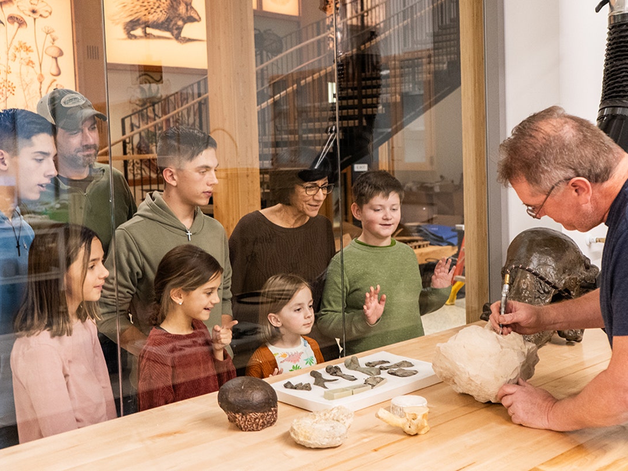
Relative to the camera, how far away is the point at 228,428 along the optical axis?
1998 millimetres

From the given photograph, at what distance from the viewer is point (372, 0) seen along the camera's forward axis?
2868mm

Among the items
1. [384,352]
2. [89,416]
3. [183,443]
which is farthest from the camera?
[384,352]

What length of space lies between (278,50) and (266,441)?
1.43m

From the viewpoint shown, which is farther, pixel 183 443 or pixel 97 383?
pixel 97 383

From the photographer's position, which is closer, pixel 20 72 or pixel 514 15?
pixel 20 72

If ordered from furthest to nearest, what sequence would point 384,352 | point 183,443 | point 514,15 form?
point 514,15 → point 384,352 → point 183,443

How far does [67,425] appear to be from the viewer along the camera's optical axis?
2221mm

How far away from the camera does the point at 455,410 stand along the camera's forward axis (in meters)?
2.11

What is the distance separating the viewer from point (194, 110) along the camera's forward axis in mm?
2369

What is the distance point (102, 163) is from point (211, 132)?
1.33 ft

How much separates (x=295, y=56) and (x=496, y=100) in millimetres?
1251

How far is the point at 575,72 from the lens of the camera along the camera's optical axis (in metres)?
3.52

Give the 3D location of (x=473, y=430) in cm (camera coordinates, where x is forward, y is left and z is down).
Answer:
(195, -45, 55)

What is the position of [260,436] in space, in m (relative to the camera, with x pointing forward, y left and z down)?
(1.93, 0.15, 0.56)

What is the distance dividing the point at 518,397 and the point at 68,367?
1396mm

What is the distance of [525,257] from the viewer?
282cm

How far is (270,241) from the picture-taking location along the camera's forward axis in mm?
2659

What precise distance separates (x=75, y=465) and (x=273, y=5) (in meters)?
1.71

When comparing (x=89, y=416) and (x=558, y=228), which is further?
(x=558, y=228)

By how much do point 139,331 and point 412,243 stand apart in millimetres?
1322

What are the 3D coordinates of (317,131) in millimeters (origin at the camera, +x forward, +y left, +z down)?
(2713, -15, -411)

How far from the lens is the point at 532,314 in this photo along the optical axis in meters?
2.25
